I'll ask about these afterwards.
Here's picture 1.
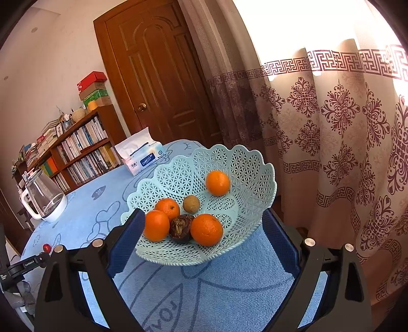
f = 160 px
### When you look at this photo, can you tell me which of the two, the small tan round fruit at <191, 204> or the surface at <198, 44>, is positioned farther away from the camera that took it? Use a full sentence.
Between the small tan round fruit at <191, 204> and the surface at <198, 44>, the one lying at greater depth is the surface at <198, 44>.

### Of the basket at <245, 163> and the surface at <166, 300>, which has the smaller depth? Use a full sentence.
Out of the basket at <245, 163> and the surface at <166, 300>, closest to the camera is the surface at <166, 300>.

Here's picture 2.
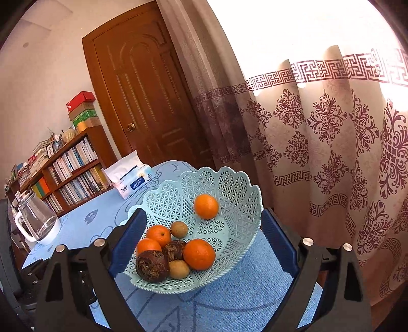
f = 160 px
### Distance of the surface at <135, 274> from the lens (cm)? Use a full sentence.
Seen from the camera, the surface at <135, 274> lies at a depth of 14.7 centimetres.

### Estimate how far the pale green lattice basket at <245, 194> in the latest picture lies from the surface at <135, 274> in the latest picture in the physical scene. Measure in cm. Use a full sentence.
Between the surface at <135, 274> in the latest picture and the pale green lattice basket at <245, 194> in the latest picture, the distance is 18.3 centimetres.

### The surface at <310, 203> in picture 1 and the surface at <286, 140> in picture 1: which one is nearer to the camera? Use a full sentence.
Comparing the surface at <310, 203> in picture 1 with the surface at <286, 140> in picture 1, the nearer to the camera is the surface at <286, 140> in picture 1.

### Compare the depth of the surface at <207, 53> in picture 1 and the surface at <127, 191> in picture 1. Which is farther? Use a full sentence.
From the camera's viewpoint, the farther of the surface at <207, 53> in picture 1 and the surface at <127, 191> in picture 1 is the surface at <207, 53> in picture 1.

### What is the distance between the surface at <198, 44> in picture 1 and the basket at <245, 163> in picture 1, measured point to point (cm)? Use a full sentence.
A string stretched from the surface at <198, 44> in picture 1 to the basket at <245, 163> in picture 1 would measure 93.9 centimetres.

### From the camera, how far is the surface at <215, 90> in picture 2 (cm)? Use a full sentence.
The surface at <215, 90> in picture 2 is at a depth of 78.9 centimetres.

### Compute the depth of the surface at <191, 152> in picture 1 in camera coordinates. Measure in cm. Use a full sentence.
The depth of the surface at <191, 152> in picture 1 is 45.0 centimetres.

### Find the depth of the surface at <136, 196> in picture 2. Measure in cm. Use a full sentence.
The distance between the lens and the surface at <136, 196> in picture 2 is 41.1 centimetres.

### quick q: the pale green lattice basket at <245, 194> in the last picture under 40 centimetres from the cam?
Yes

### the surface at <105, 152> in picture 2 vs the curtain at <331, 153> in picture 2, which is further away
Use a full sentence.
Out of the surface at <105, 152> in picture 2 and the curtain at <331, 153> in picture 2, the one further from the camera is the surface at <105, 152> in picture 2.

